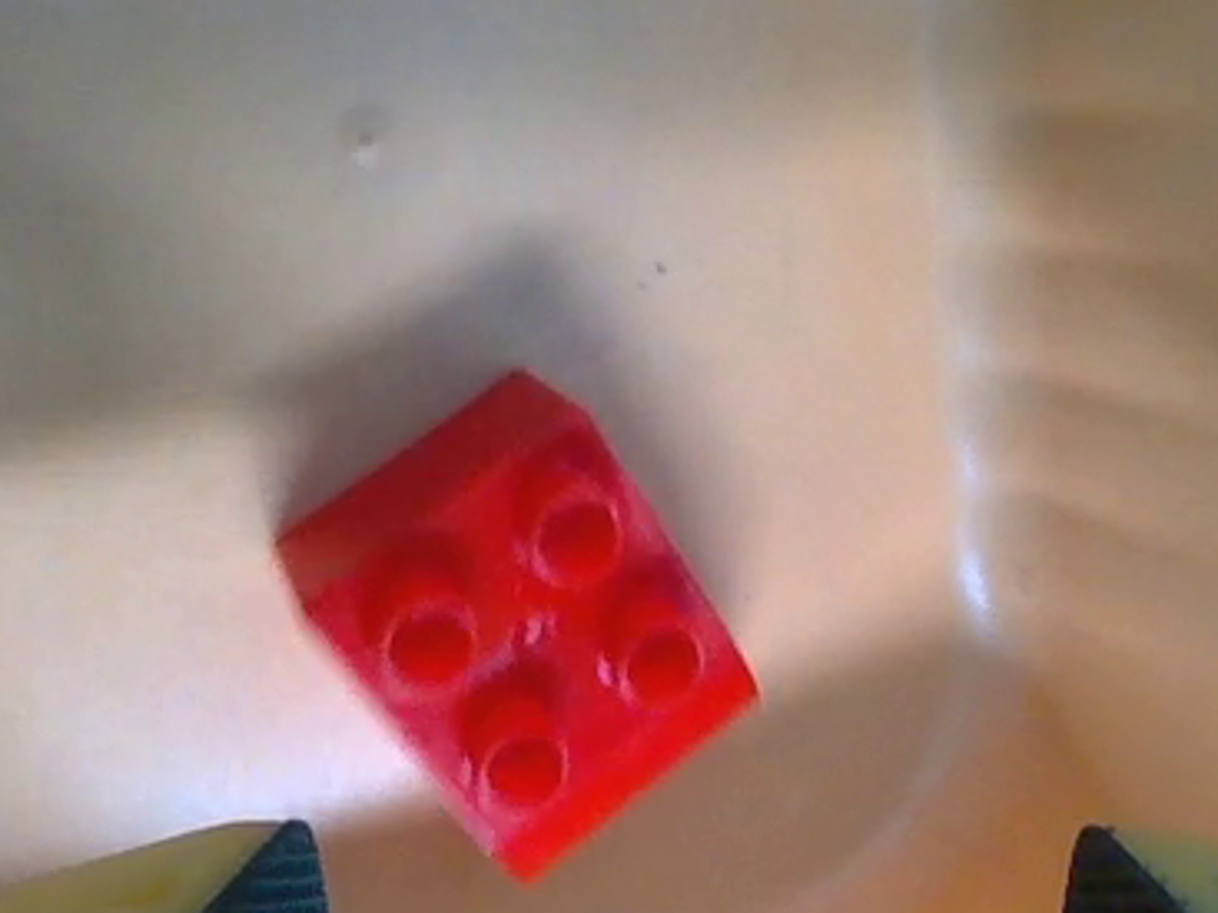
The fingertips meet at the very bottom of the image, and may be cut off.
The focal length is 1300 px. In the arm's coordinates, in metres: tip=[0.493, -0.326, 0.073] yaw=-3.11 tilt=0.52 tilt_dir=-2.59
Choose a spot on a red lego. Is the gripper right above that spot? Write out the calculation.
Red lego: pixel (519, 619)
Where the gripper would land: (540, 707)
Offset right in the image ≈ -0.002 m
Offset up in the image ≈ 0.009 m
Image right, in the arm's axes = (cos(yaw), sin(yaw)) = (cos(-3.11), sin(-3.11)) = (-1.000, -0.032)
Image up, in the arm's axes = (-sin(yaw), cos(yaw)) = (0.032, -1.000)
Move = offset right * image right + offset up * image up = -0.002 * (-1.000, -0.032) + 0.009 * (0.032, -1.000) = (0.002, -0.009) m
New position = tip + move = (0.493, -0.326) + (0.002, -0.009) = (0.495, -0.335) m
Length of the move = sqrt(0.002^2 + (-0.009)^2) = 0.009 m
Lined up (within 0.02 m)? 0.009 < 0.02, so yes
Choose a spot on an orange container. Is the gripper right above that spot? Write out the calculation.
Orange container: pixel (1209, 287)
Where the gripper would land: (540, 707)
Offset right in the image ≈ 0.066 m
Offset up in the image ≈ 0.038 m
Image right, in the arm's axes = (cos(yaw), sin(yaw)) = (cos(-3.11), sin(-3.11)) = (-1.000, -0.032)
Image up, in the arm's axes = (-sin(yaw), cos(yaw)) = (0.032, -1.000)
Move = offset right * image right + offset up * image up = 0.066 * (-1.000, -0.032) + 0.038 * (0.032, -1.000) = (-0.065, -0.040) m
New position = tip + move = (0.493, -0.326) + (-0.065, -0.040) = (0.428, -0.366) m
Length of the move = sqrt((-0.065)^2 + (-0.040)^2) = 0.076 m
Lined up (within 0.02 m)? 0.076 >= 0.02, so no
